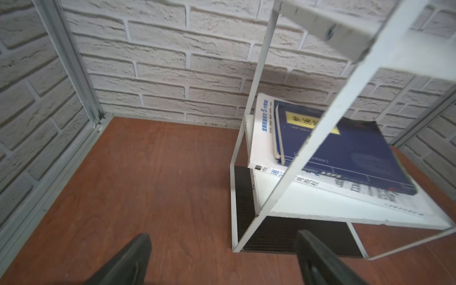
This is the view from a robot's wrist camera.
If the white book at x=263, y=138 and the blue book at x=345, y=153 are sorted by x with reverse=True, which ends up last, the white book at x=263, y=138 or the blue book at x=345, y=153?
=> the white book
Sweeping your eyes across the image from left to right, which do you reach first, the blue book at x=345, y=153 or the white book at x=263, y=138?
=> the white book
